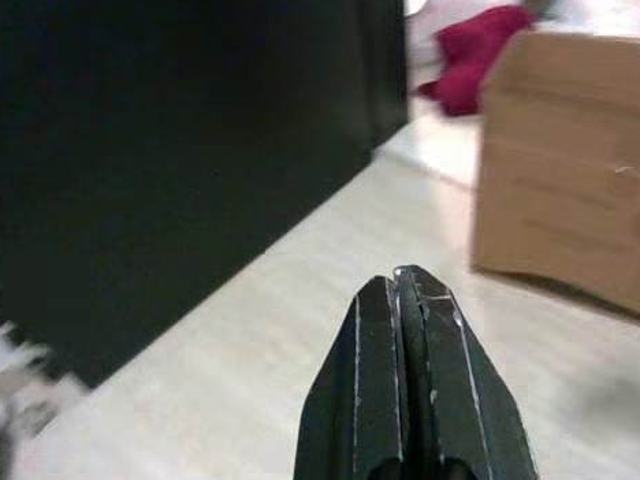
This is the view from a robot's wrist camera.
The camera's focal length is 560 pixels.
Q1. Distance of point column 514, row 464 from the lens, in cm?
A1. In this image, the depth of point column 514, row 464 is roughly 6.6 centimetres.

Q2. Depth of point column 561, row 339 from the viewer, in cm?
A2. Measured from the camera, point column 561, row 339 is 88.6 centimetres away.

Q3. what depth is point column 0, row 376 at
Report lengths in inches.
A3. From the lens, point column 0, row 376 is about 37.5 inches away.

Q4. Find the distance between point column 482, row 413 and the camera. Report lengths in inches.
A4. The estimated depth of point column 482, row 413 from the camera is 2.8 inches.

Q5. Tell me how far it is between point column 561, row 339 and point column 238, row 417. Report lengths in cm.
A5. The distance of point column 561, row 339 from point column 238, row 417 is about 53.0 centimetres.

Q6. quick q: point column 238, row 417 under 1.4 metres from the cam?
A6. Yes.

